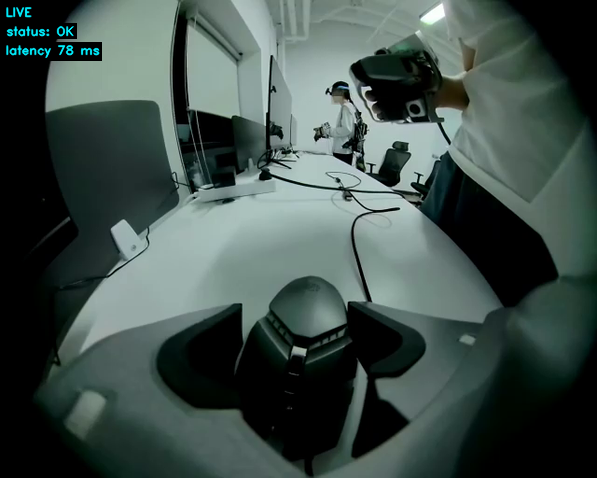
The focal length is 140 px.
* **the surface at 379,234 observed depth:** 20.9 cm
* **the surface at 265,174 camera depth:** 33.4 cm
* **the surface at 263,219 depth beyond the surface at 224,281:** 10.6 cm
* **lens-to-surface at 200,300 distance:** 11.7 cm
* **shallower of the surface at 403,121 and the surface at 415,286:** The surface at 415,286
